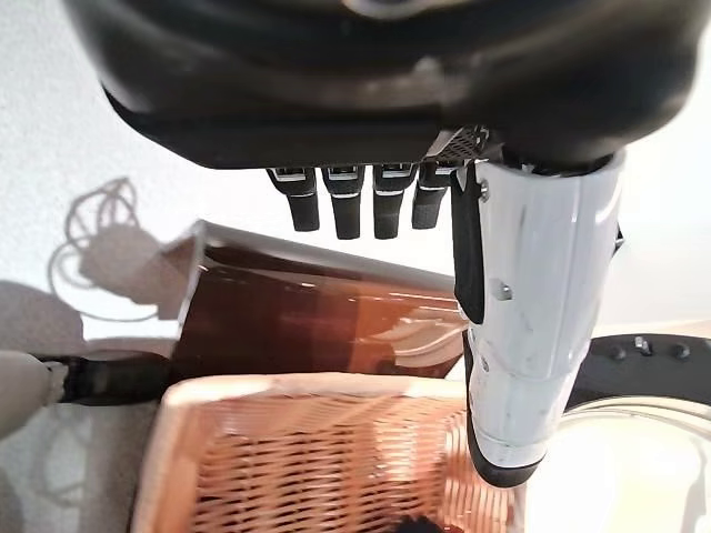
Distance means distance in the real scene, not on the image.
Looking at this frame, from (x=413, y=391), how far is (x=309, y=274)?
0.095 m

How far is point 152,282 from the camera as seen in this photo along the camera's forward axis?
15.92 inches

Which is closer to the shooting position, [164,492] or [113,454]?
[164,492]

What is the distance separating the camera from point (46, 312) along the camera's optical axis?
0.353m

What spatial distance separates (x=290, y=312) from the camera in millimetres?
242

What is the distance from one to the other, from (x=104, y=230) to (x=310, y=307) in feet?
0.963

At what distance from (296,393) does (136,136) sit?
1.325 feet

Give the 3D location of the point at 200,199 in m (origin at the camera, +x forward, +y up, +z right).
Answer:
(0.448, 0.080, -0.207)

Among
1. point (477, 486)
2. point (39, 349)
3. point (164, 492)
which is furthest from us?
point (39, 349)

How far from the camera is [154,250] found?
411 mm

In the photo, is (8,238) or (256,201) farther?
(256,201)

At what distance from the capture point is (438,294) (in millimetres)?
282

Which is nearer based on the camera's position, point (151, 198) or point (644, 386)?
point (644, 386)

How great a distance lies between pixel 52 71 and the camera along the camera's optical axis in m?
0.388

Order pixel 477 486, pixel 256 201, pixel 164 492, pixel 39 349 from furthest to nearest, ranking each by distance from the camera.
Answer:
pixel 256 201 → pixel 39 349 → pixel 477 486 → pixel 164 492

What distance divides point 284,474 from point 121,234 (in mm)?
332

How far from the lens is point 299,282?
0.748ft

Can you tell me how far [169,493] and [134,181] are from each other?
1.215 ft

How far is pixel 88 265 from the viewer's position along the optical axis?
1.234ft

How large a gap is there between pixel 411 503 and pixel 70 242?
0.409m

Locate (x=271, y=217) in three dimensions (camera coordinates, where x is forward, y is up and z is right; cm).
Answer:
(49.1, 6.3, -12.9)

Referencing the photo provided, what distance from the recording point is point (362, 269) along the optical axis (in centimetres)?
24.1

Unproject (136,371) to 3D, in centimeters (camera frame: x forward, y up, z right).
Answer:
(36.4, -11.1, -23.4)
